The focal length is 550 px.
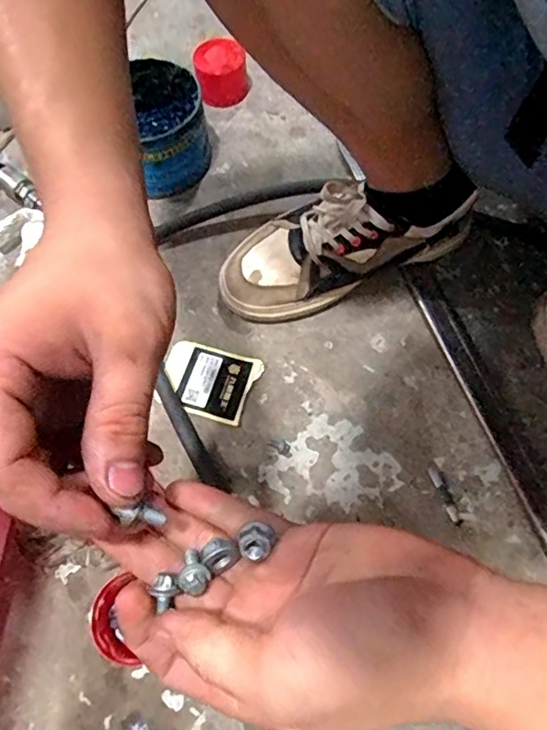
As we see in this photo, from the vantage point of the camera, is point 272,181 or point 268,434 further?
point 272,181

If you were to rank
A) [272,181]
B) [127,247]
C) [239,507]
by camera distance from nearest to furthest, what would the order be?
1. [127,247]
2. [239,507]
3. [272,181]

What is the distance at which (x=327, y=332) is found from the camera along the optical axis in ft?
1.881

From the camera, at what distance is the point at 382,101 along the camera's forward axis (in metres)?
0.372

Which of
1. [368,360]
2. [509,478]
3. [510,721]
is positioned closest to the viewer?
[510,721]

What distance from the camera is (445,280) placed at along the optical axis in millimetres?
600

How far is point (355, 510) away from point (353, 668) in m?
0.343

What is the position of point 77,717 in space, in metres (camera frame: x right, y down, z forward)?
(-0.155, 0.278, 0.436)

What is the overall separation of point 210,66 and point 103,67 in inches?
19.66

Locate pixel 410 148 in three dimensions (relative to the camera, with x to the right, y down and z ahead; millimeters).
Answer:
(104, -165, 422)

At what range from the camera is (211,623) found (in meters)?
0.191

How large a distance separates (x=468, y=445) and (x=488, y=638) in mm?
368

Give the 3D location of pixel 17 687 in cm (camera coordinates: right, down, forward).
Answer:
(-20.5, 25.9, 44.4)

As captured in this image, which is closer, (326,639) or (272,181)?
(326,639)

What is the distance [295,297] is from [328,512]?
0.209m

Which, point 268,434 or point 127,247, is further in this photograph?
point 268,434

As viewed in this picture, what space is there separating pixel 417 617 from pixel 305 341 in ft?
1.334

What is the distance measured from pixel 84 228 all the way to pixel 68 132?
1.74 inches

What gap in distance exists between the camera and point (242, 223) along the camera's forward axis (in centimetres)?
62.7

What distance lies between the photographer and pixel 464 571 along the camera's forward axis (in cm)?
19.5

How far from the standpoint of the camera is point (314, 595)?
18.2cm

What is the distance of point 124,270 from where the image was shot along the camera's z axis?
0.666ft

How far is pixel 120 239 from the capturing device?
0.686 ft
